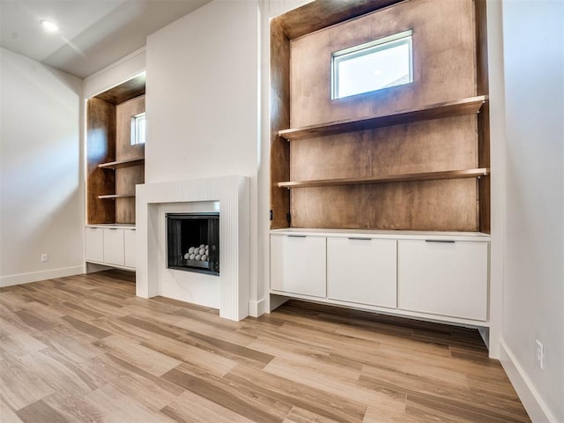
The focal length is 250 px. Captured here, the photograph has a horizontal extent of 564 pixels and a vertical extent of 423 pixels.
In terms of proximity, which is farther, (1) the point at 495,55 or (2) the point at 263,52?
(2) the point at 263,52

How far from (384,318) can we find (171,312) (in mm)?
2089

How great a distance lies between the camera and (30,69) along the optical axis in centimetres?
374

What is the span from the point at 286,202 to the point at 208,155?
1000 millimetres

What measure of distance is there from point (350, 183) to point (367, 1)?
174 cm

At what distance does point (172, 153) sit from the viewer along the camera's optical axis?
10.00 feet

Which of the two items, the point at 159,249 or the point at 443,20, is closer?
the point at 443,20

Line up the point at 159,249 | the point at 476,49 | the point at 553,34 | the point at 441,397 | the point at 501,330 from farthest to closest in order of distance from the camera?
1. the point at 159,249
2. the point at 476,49
3. the point at 501,330
4. the point at 441,397
5. the point at 553,34

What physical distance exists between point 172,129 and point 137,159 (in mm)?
1112

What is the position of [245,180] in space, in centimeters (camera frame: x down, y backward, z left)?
(-31, -249, 36)

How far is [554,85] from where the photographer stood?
3.49ft

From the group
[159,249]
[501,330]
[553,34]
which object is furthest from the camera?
[159,249]

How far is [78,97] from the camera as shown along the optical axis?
428 cm

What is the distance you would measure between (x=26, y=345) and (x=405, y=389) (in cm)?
263

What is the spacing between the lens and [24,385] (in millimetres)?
1456

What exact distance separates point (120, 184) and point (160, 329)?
3360 millimetres

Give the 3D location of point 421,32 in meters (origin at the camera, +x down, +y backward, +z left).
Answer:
(-1.68, -2.38, -1.31)

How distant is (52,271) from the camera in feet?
12.8

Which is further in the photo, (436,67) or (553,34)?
(436,67)

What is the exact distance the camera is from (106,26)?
122 inches

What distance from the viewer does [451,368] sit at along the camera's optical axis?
1.61 meters

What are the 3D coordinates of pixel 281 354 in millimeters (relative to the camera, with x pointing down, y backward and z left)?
(997, -1771, 3)

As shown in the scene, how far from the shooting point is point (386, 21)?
2.52 m
